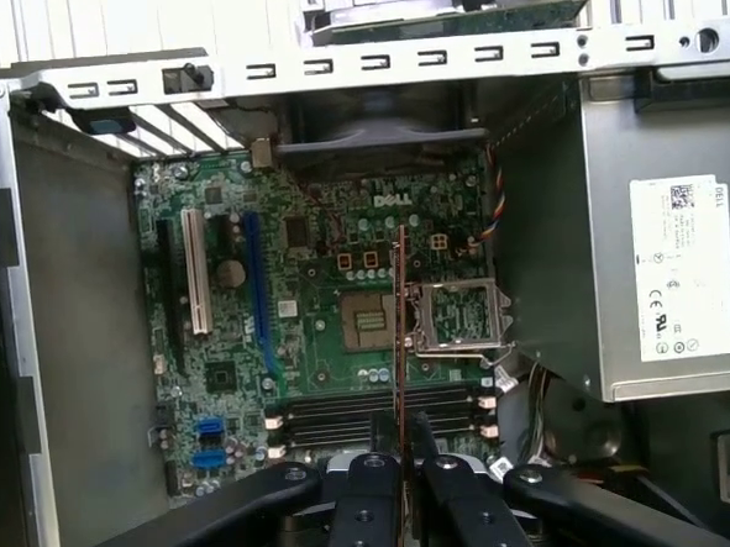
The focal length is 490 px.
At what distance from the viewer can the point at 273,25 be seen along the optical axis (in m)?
0.351

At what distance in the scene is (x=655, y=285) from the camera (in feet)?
0.684

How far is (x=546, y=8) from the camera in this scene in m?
0.281

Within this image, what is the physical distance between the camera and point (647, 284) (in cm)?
20.9

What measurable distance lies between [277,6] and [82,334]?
258 mm

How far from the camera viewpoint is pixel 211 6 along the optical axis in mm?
349

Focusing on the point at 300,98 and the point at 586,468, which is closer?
the point at 300,98

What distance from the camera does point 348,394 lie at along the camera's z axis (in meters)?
0.348

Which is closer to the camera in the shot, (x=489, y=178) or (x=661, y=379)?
(x=661, y=379)

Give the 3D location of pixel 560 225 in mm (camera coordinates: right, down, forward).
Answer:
(95, -24, 237)

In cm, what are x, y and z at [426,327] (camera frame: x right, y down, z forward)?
(4.3, 3.8, 34.1)

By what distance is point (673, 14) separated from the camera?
35.7cm

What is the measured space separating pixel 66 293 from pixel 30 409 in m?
0.082

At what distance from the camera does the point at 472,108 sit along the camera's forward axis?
21.1 cm

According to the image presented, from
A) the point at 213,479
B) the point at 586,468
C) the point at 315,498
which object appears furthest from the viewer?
the point at 213,479

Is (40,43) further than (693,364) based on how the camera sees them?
Yes

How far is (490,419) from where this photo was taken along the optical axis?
0.337 meters

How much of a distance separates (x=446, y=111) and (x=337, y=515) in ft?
0.560

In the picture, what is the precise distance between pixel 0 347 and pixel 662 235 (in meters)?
0.277

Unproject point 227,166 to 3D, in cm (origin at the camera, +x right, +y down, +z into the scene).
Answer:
(-9.7, -7.6, 34.5)

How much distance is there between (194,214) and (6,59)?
0.181m

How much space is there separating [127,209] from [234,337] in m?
0.116

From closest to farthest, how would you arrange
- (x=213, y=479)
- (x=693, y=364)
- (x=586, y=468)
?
(x=693, y=364), (x=586, y=468), (x=213, y=479)
